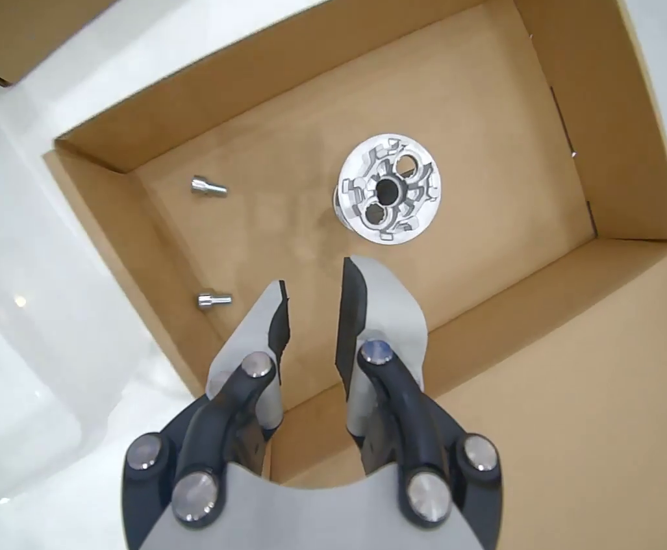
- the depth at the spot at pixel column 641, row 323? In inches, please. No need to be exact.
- 8 inches from the camera.
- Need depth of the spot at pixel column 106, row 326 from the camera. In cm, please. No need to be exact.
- The depth is 21 centimetres.
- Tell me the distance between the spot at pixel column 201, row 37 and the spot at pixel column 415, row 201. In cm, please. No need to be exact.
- approx 18 centimetres
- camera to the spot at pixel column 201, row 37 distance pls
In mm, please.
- That's 193 millimetres.
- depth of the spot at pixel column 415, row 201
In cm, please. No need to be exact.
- That's 17 centimetres.
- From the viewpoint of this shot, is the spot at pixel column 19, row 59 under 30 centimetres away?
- Yes.
